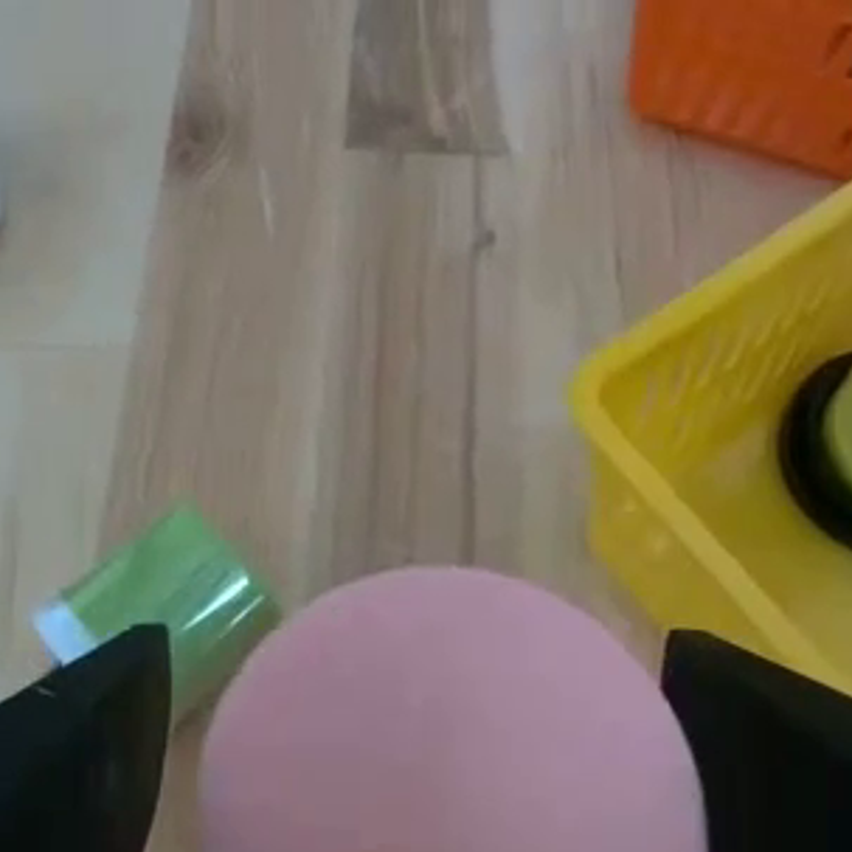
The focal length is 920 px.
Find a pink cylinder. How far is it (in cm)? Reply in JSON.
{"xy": [454, 833], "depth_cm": 7.3}
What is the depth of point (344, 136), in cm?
22.5
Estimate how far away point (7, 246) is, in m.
0.21
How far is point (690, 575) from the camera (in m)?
0.14
